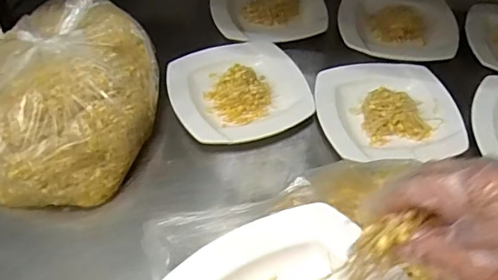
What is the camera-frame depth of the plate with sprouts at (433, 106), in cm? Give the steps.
Edge pixels: (316, 112), (460, 112)
Real size parallel to the image plane ~ 21.2 cm
Size in pixels = 460 - 316 = 144 px
Focal length ~ 500 px
Depth = focal length * real size / size in pixels = 500 * 21.2 / 144 = 73.6 cm
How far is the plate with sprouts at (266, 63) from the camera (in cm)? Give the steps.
Edge pixels: (167, 94), (312, 95)
Real size parallel to the image plane ~ 22.1 cm
Size in pixels = sqrt((312 - 167)**2 + (95 - 94)**2) = 145 px
Depth = focal length * real size / size in pixels = 500 * 22.1 / 145 = 76.2 cm
